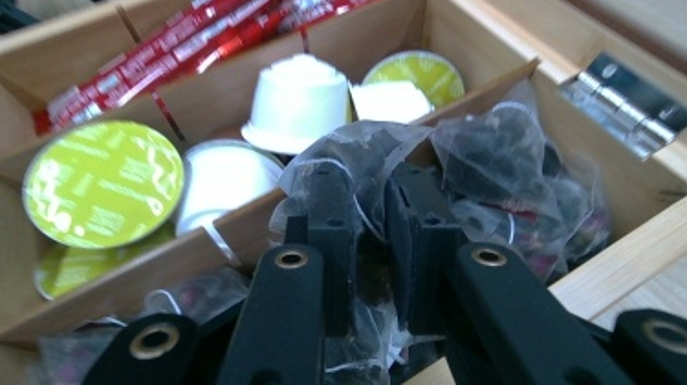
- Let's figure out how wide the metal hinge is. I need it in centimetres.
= 2.1
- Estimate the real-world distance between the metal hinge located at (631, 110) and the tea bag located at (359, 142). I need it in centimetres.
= 10.6
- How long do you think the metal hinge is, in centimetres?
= 3.7
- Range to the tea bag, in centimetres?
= 10.8
